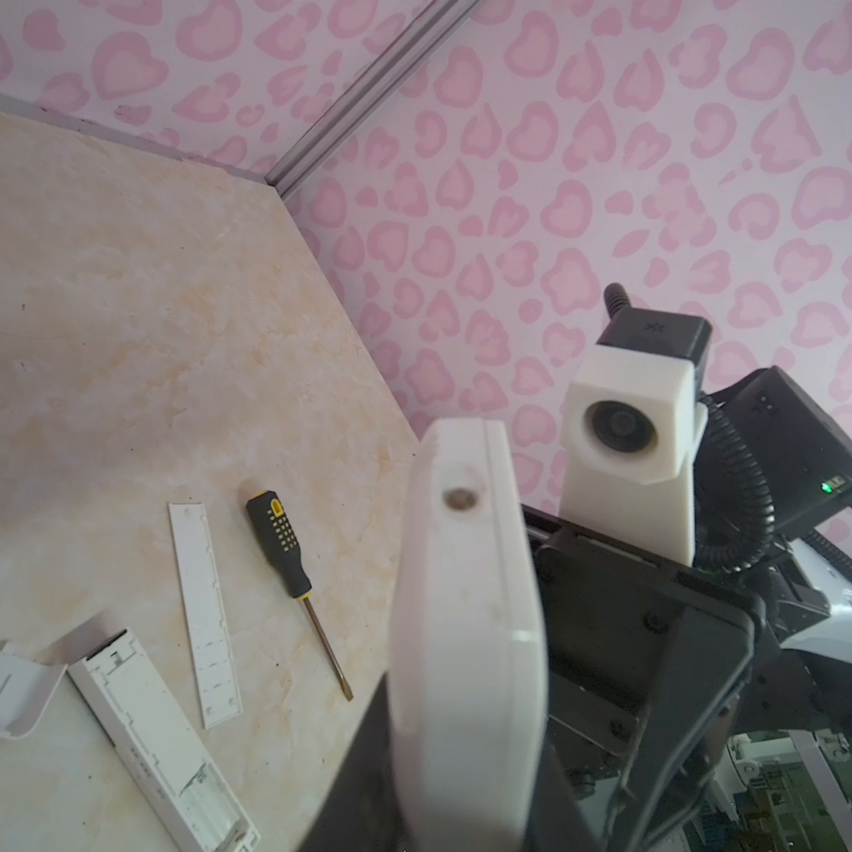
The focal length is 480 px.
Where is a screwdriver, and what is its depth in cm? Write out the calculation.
Position in the image: (268, 516)
Edge pixels: (258, 495), (344, 696)
Size in the image = √((344 - 258)² + (696 - 495)²) = 219 px
True size ≈ 18.6 cm
Distance from the camera = focal length · true size / size in the image = 480 · 18.6 / 219 = 40.8 cm
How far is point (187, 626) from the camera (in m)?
0.34
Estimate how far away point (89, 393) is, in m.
0.35
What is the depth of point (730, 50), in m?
0.59
